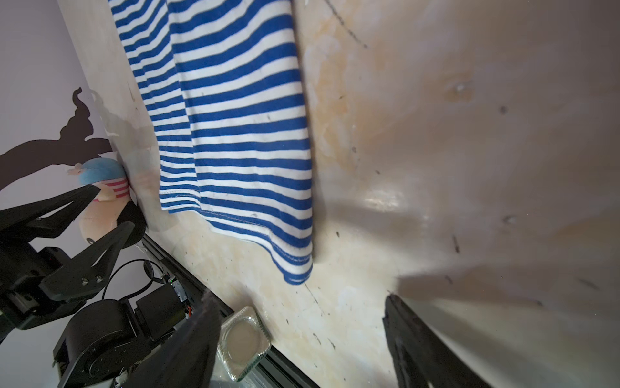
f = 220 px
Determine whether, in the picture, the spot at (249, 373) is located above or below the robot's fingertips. The spot at (249, 373) appears below the robot's fingertips in the picture.
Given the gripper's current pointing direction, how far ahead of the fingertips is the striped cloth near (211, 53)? The axial distance from the jaws to the striped cloth near (211, 53) is 0.077 metres.
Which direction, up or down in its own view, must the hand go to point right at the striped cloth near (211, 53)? Per the wrist feed, pointing the jaws at the striped cloth near (211, 53) needs a move up.
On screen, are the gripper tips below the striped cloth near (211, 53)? Yes.
